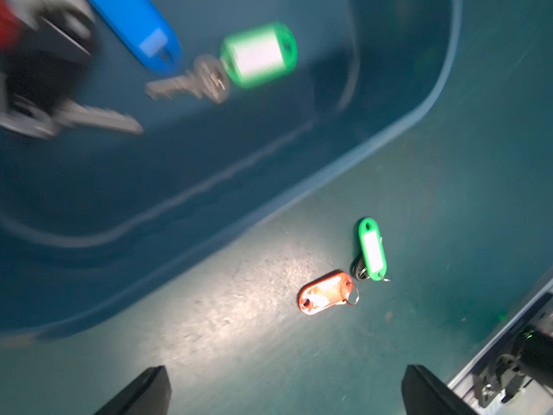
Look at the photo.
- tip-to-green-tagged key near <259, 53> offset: Left 2 cm, up 10 cm, forward 10 cm.
